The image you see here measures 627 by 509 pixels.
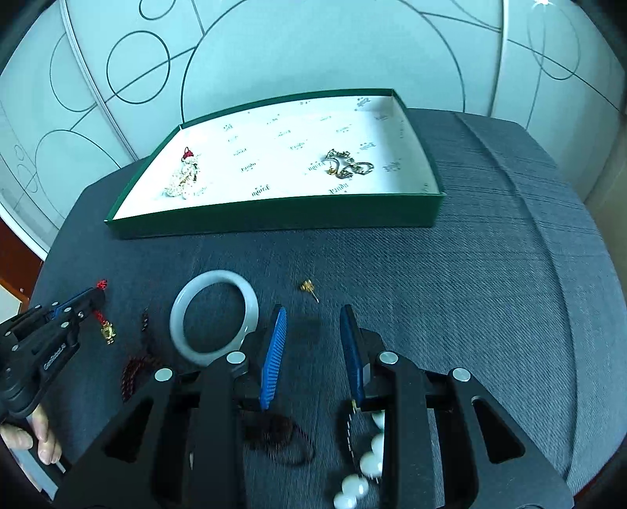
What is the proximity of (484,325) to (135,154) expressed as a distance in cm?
62.2

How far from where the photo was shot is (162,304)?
0.17 metres

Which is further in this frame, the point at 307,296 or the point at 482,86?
the point at 482,86

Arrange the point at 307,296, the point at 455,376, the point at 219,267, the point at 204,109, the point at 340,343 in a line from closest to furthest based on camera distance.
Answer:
the point at 455,376 < the point at 340,343 < the point at 307,296 < the point at 219,267 < the point at 204,109

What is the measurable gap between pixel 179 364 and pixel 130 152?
488mm

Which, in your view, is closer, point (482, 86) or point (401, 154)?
point (401, 154)

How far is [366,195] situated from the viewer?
14.8 centimetres

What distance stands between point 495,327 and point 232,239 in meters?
0.21

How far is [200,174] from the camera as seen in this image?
10.24 inches

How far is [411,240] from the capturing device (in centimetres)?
16.5

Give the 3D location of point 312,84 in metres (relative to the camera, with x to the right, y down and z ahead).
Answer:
(-0.001, -0.257, 0.302)

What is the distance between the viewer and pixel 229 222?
183mm

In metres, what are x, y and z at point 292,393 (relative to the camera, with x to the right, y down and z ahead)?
(-0.012, 0.080, 0.121)

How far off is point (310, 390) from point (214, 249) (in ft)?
0.44

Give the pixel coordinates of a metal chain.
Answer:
(347,166)

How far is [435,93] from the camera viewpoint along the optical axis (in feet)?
0.95

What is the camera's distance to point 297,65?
275 mm

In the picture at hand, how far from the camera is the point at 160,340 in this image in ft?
0.49
